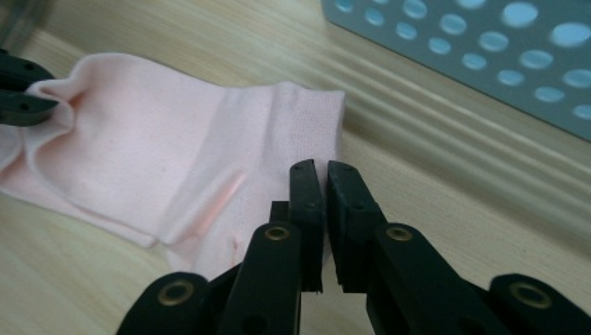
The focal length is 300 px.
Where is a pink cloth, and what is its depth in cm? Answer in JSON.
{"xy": [160, 155], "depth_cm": 15.3}
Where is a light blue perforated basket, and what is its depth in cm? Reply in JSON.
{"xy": [509, 46], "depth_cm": 10.4}
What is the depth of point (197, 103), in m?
0.16
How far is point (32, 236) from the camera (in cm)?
16.3
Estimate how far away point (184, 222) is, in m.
0.14
